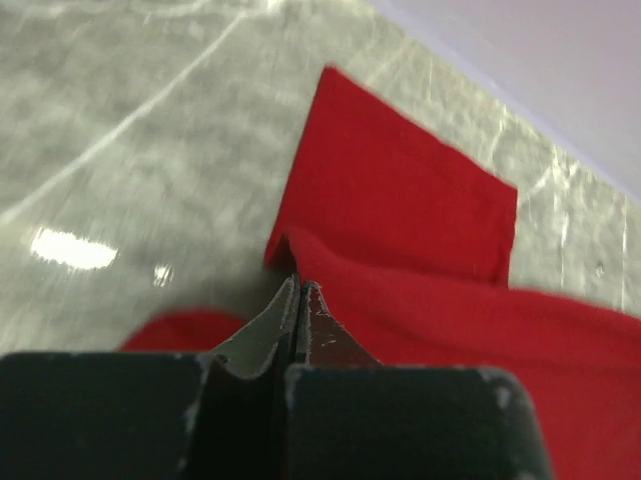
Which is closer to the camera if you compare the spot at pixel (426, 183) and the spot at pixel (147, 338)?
the spot at pixel (147, 338)
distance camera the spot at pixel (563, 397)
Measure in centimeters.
33.4 cm
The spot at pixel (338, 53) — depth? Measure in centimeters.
26.0 cm
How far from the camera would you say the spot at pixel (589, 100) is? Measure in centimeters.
31.3 cm
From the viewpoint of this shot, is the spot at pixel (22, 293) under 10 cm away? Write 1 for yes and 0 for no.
0
